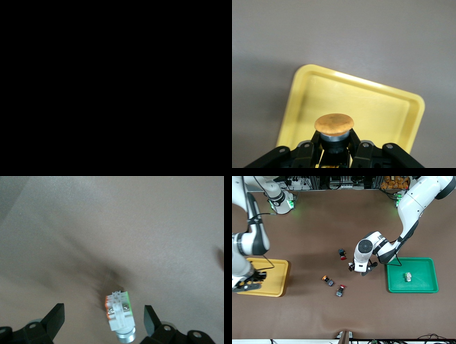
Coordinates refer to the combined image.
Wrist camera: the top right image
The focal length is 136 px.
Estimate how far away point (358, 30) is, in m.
0.330
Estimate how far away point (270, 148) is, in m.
0.330
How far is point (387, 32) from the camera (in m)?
0.341
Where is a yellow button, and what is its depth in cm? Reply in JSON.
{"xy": [334, 125], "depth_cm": 12.2}
